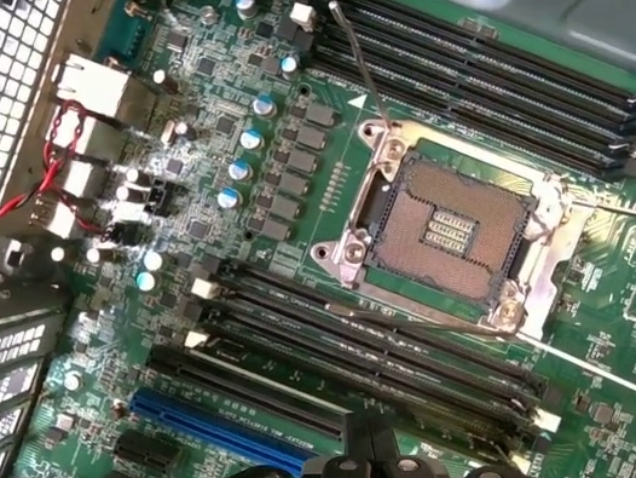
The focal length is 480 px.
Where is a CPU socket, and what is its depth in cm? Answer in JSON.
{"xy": [481, 242], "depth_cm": 20.2}
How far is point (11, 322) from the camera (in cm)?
17.4
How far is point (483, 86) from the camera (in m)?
0.201
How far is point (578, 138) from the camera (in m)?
0.197
